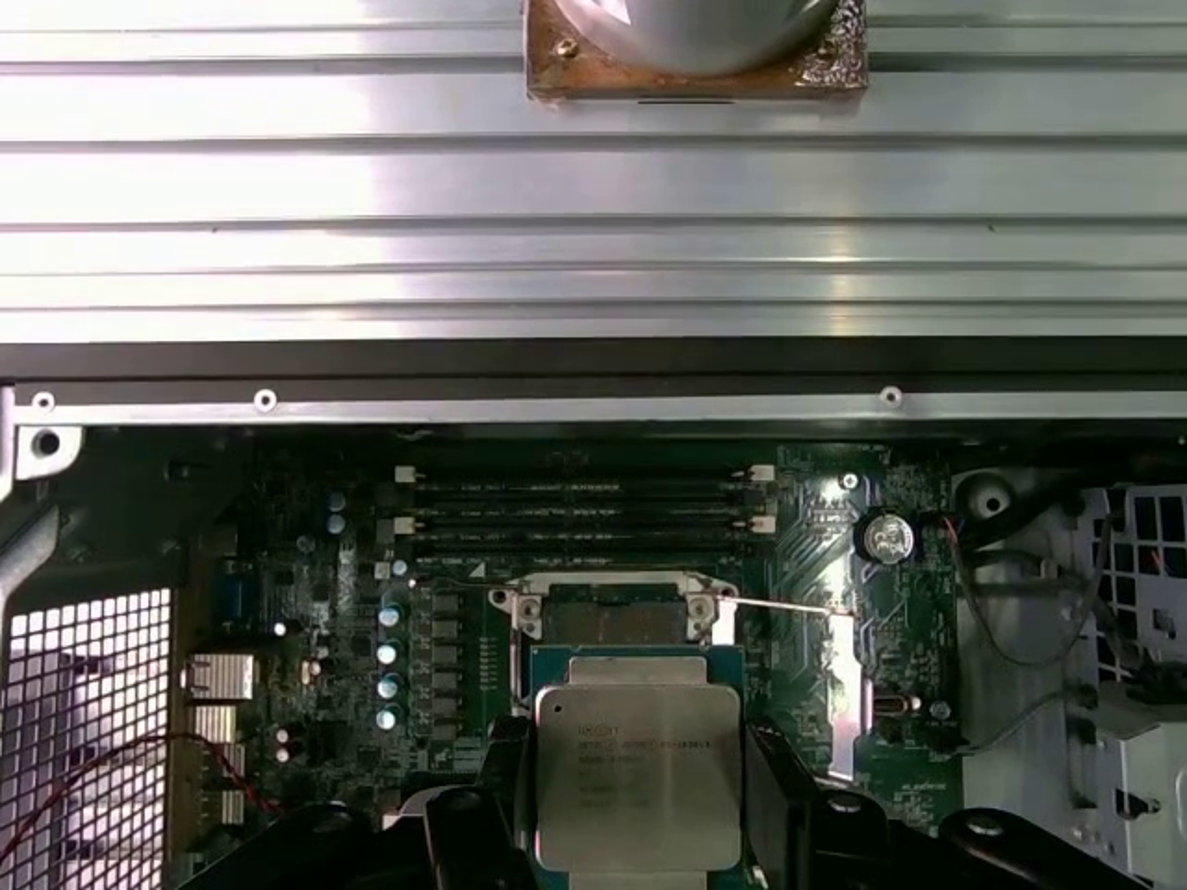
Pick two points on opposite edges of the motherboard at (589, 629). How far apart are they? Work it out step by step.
True size ≈ 30.5 cm
Edge pixels: (212, 627), (954, 632)
Size in pixels = √((954 - 212)² + (632 - 627)²) = 742 px
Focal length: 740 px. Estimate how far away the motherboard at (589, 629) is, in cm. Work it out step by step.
Distance from the camera = focal length × true size / size in pixels = 740 × 30.5 / 742 = 30.4 cm
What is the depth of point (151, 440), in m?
0.206
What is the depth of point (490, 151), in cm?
34.1
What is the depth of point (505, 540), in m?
0.305
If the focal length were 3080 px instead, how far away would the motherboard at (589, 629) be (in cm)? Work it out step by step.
Distance from the camera = focal length × true size / size in pixels = 3080 × 30.5 / 742 = 126.6 cm
